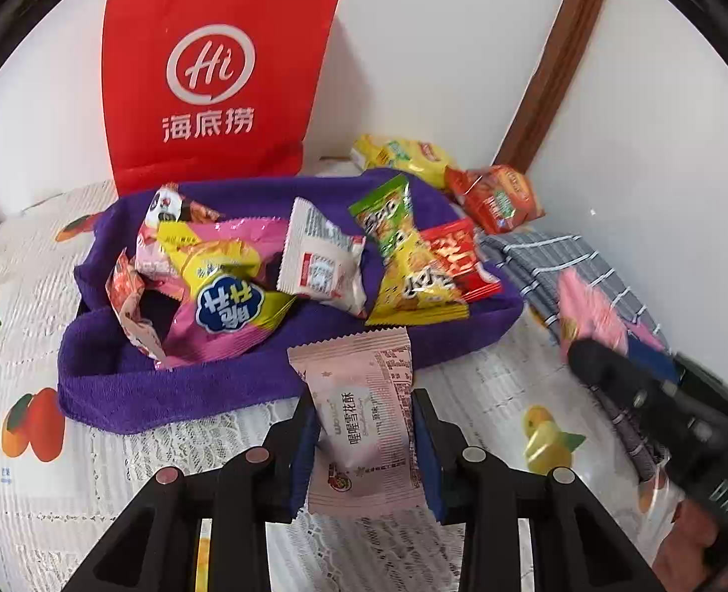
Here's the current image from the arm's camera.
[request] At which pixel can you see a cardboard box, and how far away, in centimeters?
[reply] No cardboard box in view, so I can't say.
[request] Which is farther from the spot the photo was taken from, the point at (546, 305) or the point at (562, 298)? Reply in plain English.
[reply] The point at (546, 305) sits farther back.
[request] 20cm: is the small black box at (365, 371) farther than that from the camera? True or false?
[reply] I can't find the small black box in this picture.
